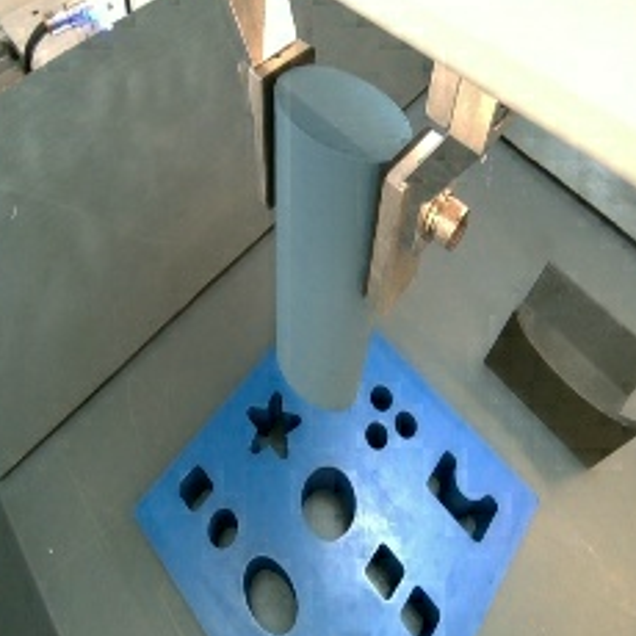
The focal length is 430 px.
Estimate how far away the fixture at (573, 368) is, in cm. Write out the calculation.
True size ≈ 11.3 cm
Opposite edges: (532, 410), (618, 324)
Size in pixels = √((618 - 532)² + (410 - 324)²) = 122 px
Depth = focal length · true size / size in pixels = 430 · 11.3 / 122 = 39.8 cm
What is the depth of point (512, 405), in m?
0.427
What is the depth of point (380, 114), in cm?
12.8
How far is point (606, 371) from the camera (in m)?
0.433
